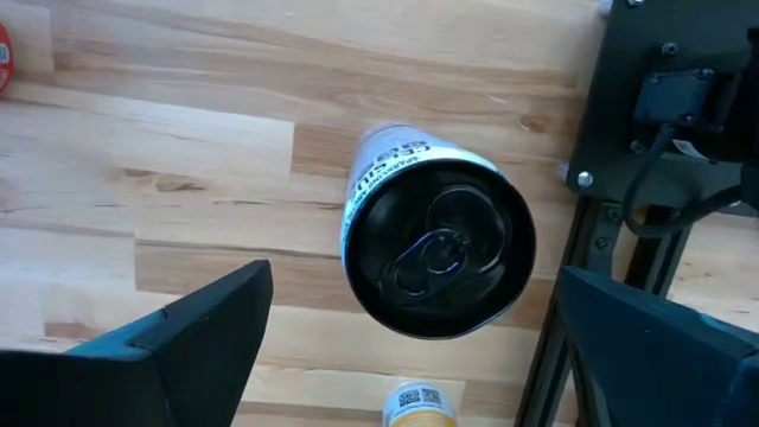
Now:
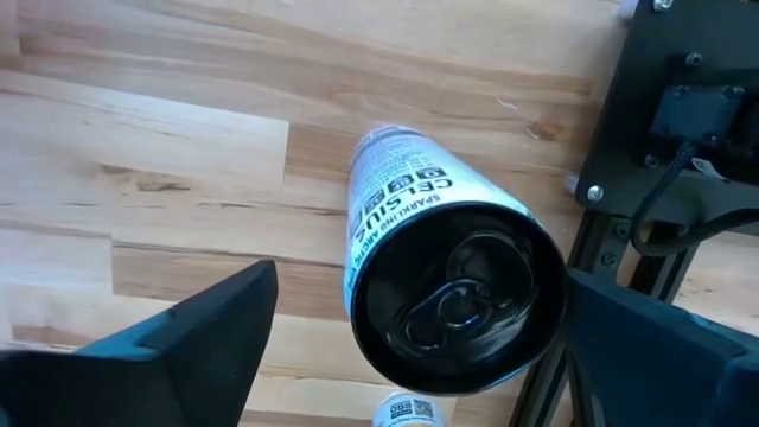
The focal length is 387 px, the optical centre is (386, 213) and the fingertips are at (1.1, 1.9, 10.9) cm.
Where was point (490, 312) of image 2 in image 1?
[467, 259]
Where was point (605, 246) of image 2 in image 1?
[599, 230]
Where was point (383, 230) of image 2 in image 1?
[370, 188]
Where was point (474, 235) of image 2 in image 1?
[450, 189]
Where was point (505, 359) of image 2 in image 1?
[484, 306]
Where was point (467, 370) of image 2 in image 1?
[451, 316]
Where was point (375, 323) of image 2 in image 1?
[367, 272]
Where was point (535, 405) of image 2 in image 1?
[540, 395]
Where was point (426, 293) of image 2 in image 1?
[410, 242]
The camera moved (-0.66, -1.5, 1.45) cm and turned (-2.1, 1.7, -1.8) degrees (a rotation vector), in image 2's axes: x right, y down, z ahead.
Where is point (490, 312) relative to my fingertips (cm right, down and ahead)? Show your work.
In image 1: (467, 259)
Lens distortion: small
With the camera's turn undone = (467, 259) rotated by (2.1, -1.7, 1.8) degrees = (454, 247)
Parallax in y = 247 - 312 = -65 px
Pixels from centre = 247 - 213 = 34 px
Depth = (focal length * move down - pixels from centre * move ahead) / parallax = (387 * (-1.5) - 34 * 1.45) / (-65) = (-580.5 - 49.3) / (-65) = -629.8 / (-65) = 9.7 cm
Right of the camera = (x - centre x) * depth / focal length = (490 - 386) * 9.7 / 387 = 2.6 cm
Down from the camera = (y - centre y) * depth / focal length = (312 - 213) * 9.7 / 387 = 2.5 cm
Offset = (right, down, depth) - fingertips = (2.6, 2.5, 9.7) - (1.1, 1.9, 10.9) = (1.5, 0.6, -1.2) cm
Between the fingers? yes
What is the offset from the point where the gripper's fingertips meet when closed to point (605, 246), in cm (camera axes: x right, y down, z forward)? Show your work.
In image 1: (599, 230)
Lens distortion: small
With the camera's turn undone = (599, 230) rotated by (2.1, -1.7, 1.8) degrees = (584, 222)
Parallax in y = 222 - 246 = -24 px
Pixels from centre = 222 - 213 = 9 px
Depth = (focal length * move down - pixels from centre * move ahead) / parallax = (387 * (-1.5) - 9 * 1.45) / (-24) = (-580.5 - 13.05) / (-24) = -593.55 / (-24) = 24.7 cm
Right of the camera = (x - centre x) * depth / focal length = (605 - 386) * 24.7 / 387 = 14.0 cm
Down from the camera = (y - centre y) * depth / focal length = (246 - 213) * 24.7 / 387 = 2.1 cm
Offset = (right, down, depth) - fingertips = (14.0, 2.1, 24.7) - (1.1, 1.9, 10.9) = (12.9, 0.2, 13.8) cm
Between the fingers? no
